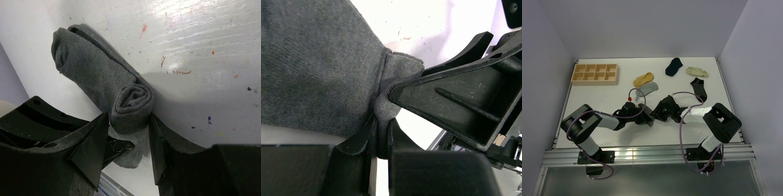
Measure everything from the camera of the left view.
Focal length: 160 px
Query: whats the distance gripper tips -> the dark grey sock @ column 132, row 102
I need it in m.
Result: roughly 0.022 m
